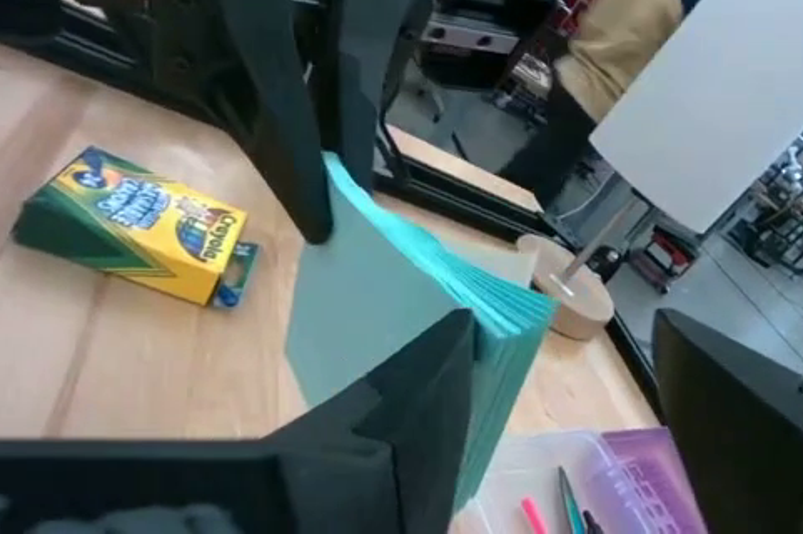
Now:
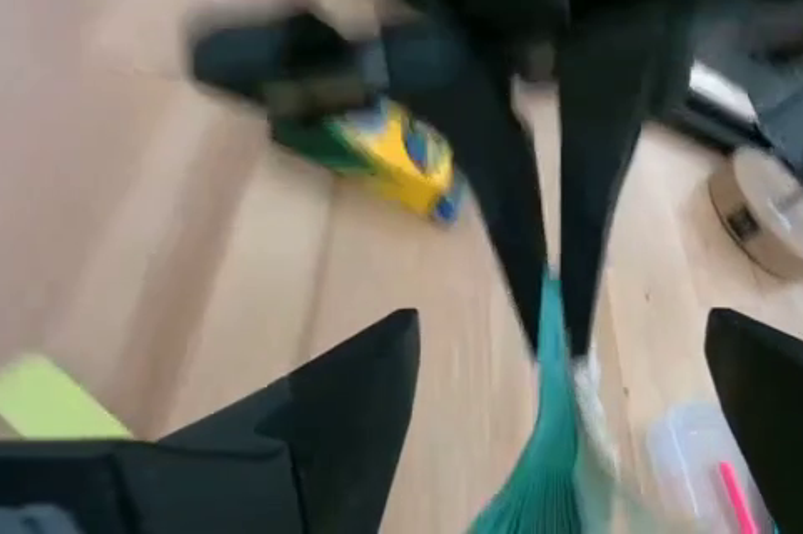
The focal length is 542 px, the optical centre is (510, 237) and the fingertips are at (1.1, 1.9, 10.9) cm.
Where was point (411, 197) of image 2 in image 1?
[187, 288]
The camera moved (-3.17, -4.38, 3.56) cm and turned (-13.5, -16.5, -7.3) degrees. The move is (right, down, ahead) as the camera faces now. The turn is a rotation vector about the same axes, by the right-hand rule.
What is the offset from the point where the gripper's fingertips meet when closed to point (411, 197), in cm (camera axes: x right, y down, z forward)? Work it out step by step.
In image 1: (187, 288)
Lens distortion: small
Without the rotation = (187, 288) rotated by (13.5, 16.5, 7.3) degrees = (374, 132)
Shift in y = 132 - 197 = -65 px
Pixels from centre = 132 - 237 = -105 px
Depth = (focal length * move down - pixels from centre * move ahead) / shift = (542 * (-4.38) - (-105) * 3.56) / (-65) = (-2373.96 - (-373.8)) / (-65) = -2000.16 / (-65) = 30.8 cm
Right of the camera = (x - centre x) * depth / focal length = (411 - 510) * 30.8 / 542 = -5.6 cm
Down from the camera = (y - centre y) * depth / focal length = (197 - 237) * 30.8 / 542 = -2.3 cm
Offset = (right, down, depth) - fingertips = (-5.6, -2.3, 30.8) - (1.1, 1.9, 10.9) = (-6.7, -4.2, 19.9) cm
Between the fingers? no
